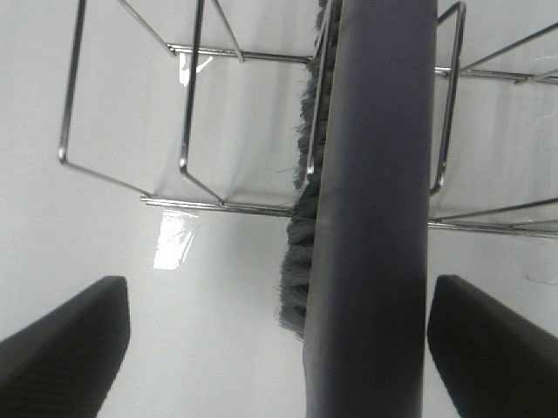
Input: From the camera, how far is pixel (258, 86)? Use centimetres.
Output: 23.7 cm
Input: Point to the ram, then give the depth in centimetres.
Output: ram not visible
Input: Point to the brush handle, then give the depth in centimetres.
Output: (375, 219), 11.4 cm
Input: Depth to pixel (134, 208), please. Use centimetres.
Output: 23.2 cm
